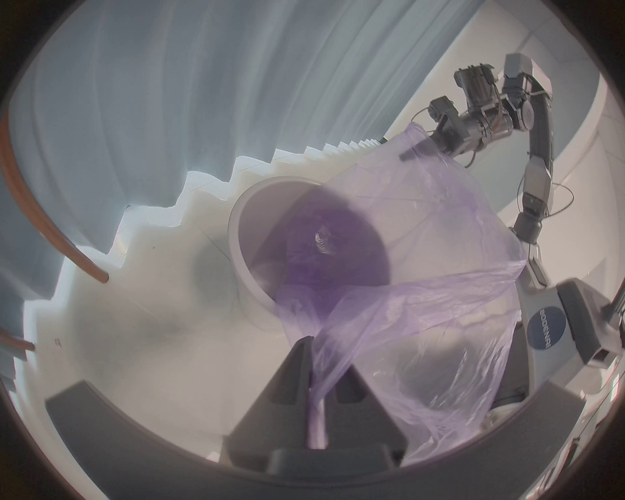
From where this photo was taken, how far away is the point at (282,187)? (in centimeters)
The camera sees the point at (282,187) at a depth of 24.0 centimeters.

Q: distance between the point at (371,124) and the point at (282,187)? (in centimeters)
Between the point at (371,124) and the point at (282,187), the distance is 136.1 centimeters.

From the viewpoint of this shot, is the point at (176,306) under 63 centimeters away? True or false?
True

